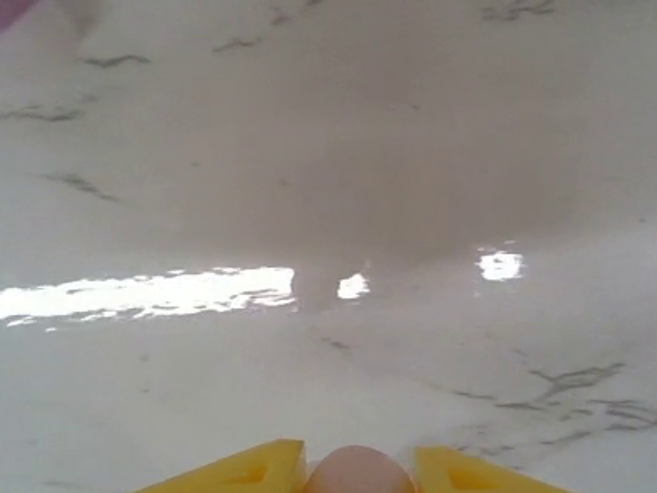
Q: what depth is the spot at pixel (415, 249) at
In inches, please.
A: 4.5
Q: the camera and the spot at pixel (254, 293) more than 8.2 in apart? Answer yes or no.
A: No.
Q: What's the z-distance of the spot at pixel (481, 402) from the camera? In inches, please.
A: 5.2
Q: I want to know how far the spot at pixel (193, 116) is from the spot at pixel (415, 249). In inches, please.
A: 1.7
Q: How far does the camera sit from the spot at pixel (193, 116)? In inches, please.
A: 4.0
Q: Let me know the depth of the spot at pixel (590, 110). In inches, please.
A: 4.1
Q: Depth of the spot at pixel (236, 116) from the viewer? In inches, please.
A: 4.0
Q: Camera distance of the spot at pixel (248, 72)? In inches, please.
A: 3.9
